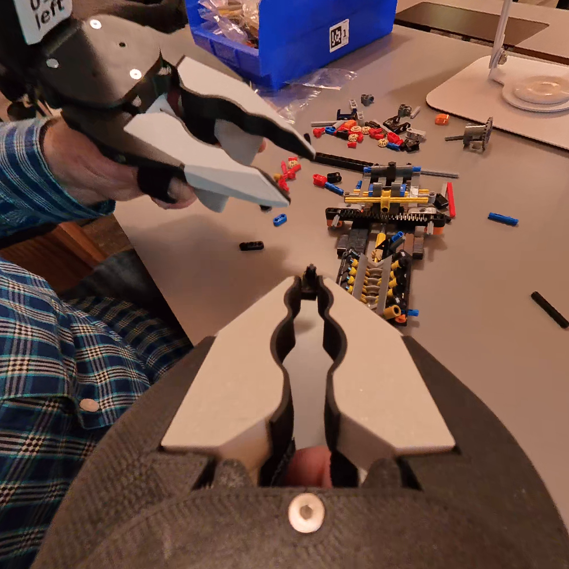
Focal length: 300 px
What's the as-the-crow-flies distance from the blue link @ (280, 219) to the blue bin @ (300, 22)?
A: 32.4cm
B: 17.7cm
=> A
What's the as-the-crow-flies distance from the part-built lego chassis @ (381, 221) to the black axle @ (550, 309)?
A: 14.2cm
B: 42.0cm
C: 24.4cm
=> A
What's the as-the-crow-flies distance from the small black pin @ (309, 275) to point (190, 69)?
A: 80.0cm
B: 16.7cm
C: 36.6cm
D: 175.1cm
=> B
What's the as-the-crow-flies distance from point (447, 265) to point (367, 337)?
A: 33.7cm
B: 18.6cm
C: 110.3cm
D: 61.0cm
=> B
